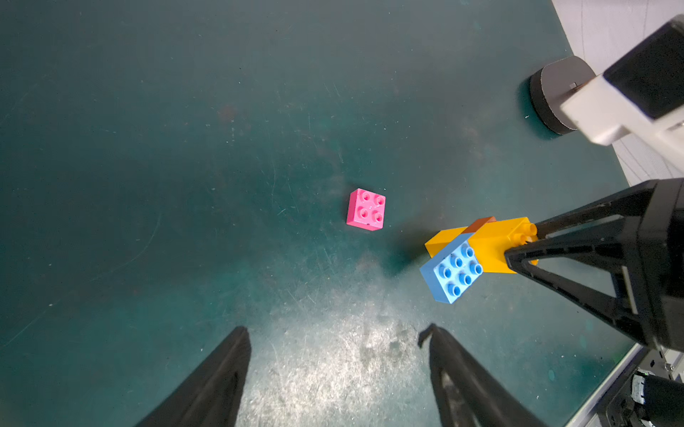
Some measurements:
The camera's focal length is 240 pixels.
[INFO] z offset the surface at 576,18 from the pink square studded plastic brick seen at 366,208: 12 inches.
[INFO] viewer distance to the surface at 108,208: 7 inches.
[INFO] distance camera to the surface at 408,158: 11 inches.
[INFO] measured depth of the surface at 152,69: 8 inches.
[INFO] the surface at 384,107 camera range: 11 inches.
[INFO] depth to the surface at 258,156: 9 inches.
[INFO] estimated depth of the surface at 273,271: 8 inches.
